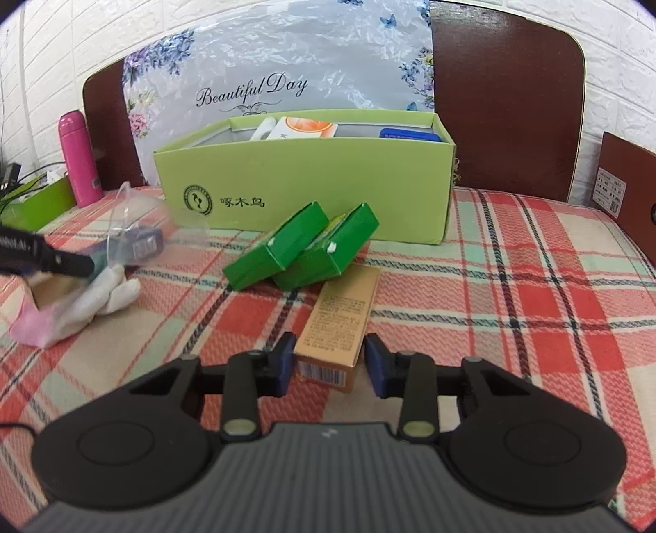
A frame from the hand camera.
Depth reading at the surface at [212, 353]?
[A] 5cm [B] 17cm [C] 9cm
[B] 17cm
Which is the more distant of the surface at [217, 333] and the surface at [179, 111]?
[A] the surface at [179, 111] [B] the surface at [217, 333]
[A] the surface at [179, 111]
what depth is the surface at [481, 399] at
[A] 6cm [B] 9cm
[A] 6cm
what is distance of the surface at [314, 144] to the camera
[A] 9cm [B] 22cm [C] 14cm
[B] 22cm
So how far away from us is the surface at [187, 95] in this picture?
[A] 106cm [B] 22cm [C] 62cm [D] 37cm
[D] 37cm
